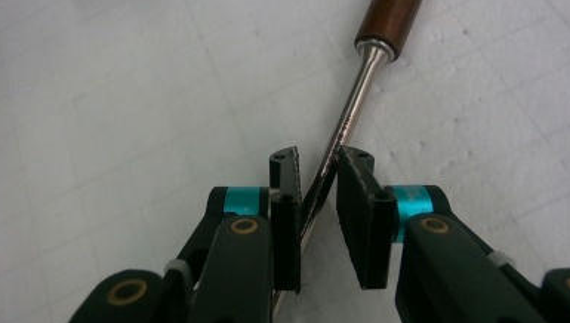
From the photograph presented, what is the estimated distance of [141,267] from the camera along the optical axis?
0.400 feet

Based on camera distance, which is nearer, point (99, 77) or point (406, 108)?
point (406, 108)

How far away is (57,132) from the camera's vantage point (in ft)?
0.470

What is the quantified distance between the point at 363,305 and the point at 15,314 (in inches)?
5.27

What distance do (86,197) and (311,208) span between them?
3.77 inches

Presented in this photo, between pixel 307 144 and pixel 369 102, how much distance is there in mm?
28

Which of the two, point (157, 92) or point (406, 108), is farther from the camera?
point (157, 92)

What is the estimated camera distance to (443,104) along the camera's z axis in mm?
117

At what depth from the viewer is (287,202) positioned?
71mm

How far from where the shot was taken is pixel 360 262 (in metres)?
0.076

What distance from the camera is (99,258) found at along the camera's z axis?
0.125 meters

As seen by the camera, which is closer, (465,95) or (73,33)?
(465,95)

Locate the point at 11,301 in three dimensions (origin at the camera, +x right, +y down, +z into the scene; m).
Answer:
(-0.109, 0.056, 0.128)

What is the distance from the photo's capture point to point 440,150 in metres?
0.113

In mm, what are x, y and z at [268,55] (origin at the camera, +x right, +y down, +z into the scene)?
(-7, -44, 134)

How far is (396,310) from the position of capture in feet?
0.340

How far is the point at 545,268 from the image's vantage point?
0.099m

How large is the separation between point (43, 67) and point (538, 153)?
0.690 feet

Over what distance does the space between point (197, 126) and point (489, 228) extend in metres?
0.112

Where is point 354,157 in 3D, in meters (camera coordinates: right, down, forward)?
(0.019, -0.001, 0.088)

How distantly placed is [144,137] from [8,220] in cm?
6.9
